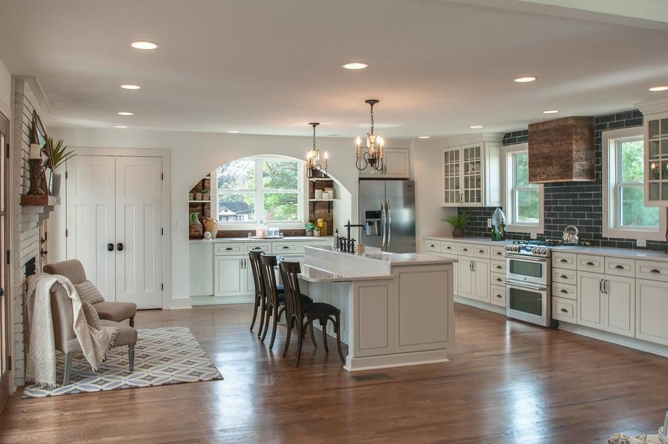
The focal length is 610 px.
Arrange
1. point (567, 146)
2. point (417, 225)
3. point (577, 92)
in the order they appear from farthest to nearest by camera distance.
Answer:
point (417, 225) → point (567, 146) → point (577, 92)

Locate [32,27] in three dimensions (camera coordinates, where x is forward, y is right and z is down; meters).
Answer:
(3.37, -1.67, -1.07)

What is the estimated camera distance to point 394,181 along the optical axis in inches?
370

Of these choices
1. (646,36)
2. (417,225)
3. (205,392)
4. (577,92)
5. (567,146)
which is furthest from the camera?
(417,225)

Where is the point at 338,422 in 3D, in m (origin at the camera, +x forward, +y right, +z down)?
(3.92, 0.03, 1.29)

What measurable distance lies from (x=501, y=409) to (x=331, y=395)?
3.96 feet

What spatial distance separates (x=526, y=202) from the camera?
27.4ft

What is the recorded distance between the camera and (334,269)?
5945 mm

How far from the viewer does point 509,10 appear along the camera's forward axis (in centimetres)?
311

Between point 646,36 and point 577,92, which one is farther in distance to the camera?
point 577,92

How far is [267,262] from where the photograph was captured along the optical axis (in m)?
5.88

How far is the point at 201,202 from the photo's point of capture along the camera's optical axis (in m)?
8.88

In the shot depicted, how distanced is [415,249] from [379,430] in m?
5.85

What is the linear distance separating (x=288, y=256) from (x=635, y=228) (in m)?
4.30

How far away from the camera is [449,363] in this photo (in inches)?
212

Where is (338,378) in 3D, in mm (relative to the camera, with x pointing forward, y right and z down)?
(4922, 34, 1261)

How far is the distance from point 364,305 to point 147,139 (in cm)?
451

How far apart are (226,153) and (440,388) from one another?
199 inches

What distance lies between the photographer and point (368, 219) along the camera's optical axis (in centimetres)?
917

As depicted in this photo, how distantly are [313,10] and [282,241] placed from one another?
602 centimetres

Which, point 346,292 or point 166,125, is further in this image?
point 166,125

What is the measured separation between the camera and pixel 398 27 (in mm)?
3381

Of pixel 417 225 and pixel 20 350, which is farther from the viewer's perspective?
pixel 417 225
